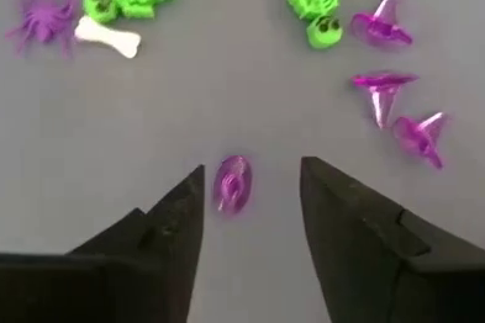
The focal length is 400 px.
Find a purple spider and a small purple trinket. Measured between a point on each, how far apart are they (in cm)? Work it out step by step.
Purple spider: pixel (47, 15), depth ≈ 15.5 cm
Small purple trinket: pixel (233, 175), depth ≈ 15.3 cm
Gap across the image ≈ 9.5 cm
Depth gap = 15.5 − 15.3 = 0.2 cm
Straight-line distance = √(gap across the image² + depth gap²) = √(9.5² + 0.2²) = 9.5 cm
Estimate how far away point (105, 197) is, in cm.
15.3
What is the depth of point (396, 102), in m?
0.156
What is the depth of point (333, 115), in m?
0.156
